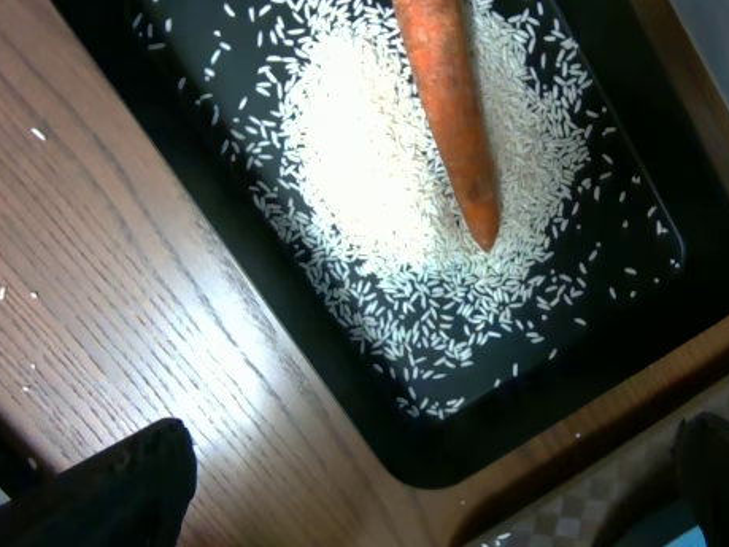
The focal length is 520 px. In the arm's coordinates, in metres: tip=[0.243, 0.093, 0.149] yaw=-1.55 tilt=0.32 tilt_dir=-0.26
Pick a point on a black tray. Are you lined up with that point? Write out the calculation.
Black tray: at (431, 452)
Going straight down, the gripper lands at: (401, 284)
Error right in the image ≈ 0.014 m
Error up in the image ≈ -0.081 m
Image right, in the arm's axes = (cos(yaw), sin(yaw)) = (cos(-1.55), sin(-1.55)) = (0.021, -1.000)
Image up, in the arm's axes = (-sin(yaw), cos(yaw)) = (1.000, 0.021)
Move = error right × image right + error up × image up = 0.014 × (0.021, -1.000) + (-0.081) × (1.000, 0.021) = (-0.081, -0.016) m
Goal = tip + move = (0.243, 0.093) + (-0.081, -0.016) = (0.162, 0.077) m
Distance to move = √((-0.081)² + (-0.016)²) = 0.083 m
Lined up (within 0.02 m)? 0.083 ≥ 0.02, so no
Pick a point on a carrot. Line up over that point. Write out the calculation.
Carrot: at (426, 0)
Going straight down, the gripper lands at: (401, 284)
Error right in the image ≈ 0.008 m
Error up in the image ≈ 0.120 m
Image right, in the arm's axes = (cos(yaw), sin(yaw)) = (cos(-1.55), sin(-1.55)) = (0.021, -1.000)
Image up, in the arm's axes = (-sin(yaw), cos(yaw)) = (1.000, 0.021)
Move = error right × image right + error up × image up = 0.008 × (0.021, -1.000) + 0.120 × (1.000, 0.021) = (0.120, -0.005) m
Goal = tip + move = (0.243, 0.093) + (0.120, -0.005) = (0.363, 0.088) m
Distance to move = √(0.120² + (-0.005)²) = 0.120 m
Lined up already (within 0.02 m)? 0.120 ≥ 0.02, so no
